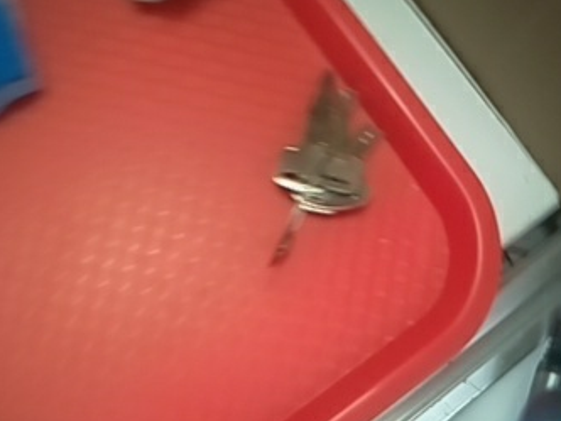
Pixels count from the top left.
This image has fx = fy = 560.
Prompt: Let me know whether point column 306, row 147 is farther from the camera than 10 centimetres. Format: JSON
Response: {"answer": true}

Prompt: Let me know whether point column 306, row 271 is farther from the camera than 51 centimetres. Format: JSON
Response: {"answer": false}

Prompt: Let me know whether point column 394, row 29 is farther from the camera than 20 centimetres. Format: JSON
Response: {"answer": true}

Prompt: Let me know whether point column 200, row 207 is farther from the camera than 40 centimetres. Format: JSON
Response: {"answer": false}

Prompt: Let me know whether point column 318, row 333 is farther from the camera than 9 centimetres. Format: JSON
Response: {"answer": true}

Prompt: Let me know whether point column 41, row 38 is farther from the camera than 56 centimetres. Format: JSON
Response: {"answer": false}

